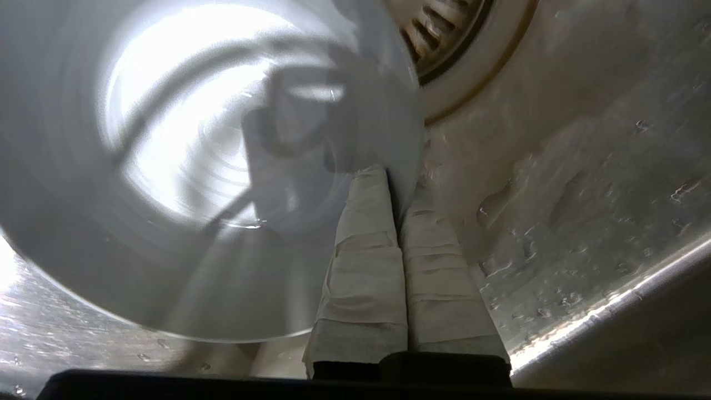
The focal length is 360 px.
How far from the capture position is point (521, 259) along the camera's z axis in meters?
0.19

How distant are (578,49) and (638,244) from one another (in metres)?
0.12

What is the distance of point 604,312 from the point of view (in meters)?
0.22

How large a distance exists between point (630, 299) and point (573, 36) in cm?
16.8

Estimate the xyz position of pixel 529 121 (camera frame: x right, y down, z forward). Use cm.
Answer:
(7.5, -3.5, 15.4)

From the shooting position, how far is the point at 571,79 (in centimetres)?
14.8

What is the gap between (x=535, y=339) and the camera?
23.0cm

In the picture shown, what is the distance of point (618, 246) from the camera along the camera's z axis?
19.9 centimetres

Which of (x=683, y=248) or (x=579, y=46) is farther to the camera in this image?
(x=683, y=248)

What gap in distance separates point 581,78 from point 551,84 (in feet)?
0.04

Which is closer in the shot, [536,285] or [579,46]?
[579,46]

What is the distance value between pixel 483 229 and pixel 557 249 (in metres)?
0.05

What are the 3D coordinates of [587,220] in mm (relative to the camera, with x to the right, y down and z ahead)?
(121, 10, 186)

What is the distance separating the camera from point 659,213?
0.19 meters

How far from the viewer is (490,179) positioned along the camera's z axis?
0.545 feet

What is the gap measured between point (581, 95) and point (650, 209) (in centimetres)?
8.7

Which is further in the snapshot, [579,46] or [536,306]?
[536,306]

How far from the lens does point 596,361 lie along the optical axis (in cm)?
22.8

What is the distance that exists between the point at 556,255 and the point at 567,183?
4.5cm

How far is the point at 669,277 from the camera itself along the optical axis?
0.694 ft

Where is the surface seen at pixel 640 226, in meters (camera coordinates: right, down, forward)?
(0.156, 0.014, 0.194)
